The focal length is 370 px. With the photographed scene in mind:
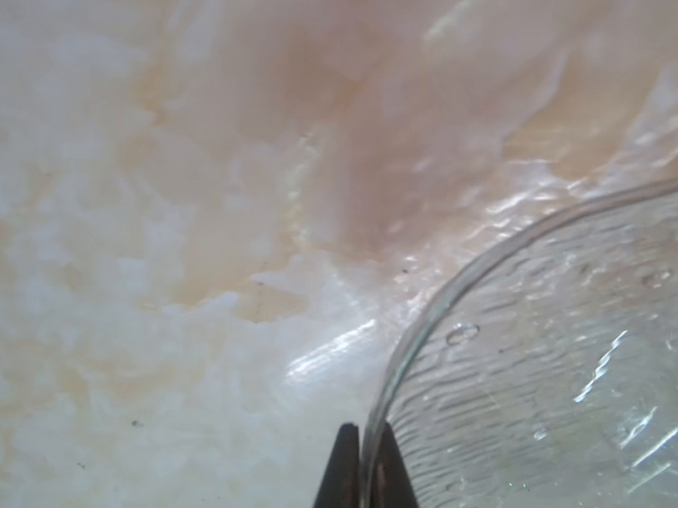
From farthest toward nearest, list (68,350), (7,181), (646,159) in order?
(68,350) > (7,181) > (646,159)

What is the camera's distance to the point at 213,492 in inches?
7.41

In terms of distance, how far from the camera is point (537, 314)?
0.393 feet

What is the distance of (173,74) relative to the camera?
0.108 meters

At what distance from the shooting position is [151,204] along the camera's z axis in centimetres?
12.7

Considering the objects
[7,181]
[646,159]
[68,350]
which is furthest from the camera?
[68,350]

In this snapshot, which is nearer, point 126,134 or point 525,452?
point 126,134

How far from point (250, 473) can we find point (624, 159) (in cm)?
18.6

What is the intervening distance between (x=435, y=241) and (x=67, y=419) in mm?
179

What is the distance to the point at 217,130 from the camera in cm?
11.3

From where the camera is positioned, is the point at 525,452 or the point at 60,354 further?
the point at 60,354

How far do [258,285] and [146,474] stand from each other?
120 millimetres

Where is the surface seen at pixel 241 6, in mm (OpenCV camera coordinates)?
(-26, -62, 98)

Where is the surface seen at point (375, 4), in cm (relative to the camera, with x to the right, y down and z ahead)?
(1.0, -6.1, 9.3)

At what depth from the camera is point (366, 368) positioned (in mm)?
144

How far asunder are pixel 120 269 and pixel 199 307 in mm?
30

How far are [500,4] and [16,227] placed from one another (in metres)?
0.169

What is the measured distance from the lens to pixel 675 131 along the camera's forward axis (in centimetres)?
9.4

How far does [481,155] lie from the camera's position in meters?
0.105

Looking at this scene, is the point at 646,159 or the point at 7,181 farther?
the point at 7,181

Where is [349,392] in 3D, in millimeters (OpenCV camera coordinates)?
(5, 50, 150)

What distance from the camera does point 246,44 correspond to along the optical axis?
0.102 meters

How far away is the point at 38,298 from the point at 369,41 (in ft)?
0.494
